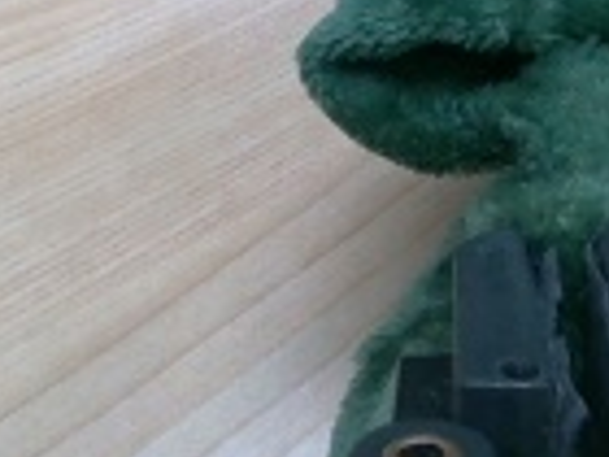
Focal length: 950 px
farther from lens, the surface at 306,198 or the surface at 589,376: the surface at 306,198
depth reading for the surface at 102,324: 7.8 inches
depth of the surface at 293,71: 9.1 inches
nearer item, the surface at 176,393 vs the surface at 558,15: the surface at 558,15
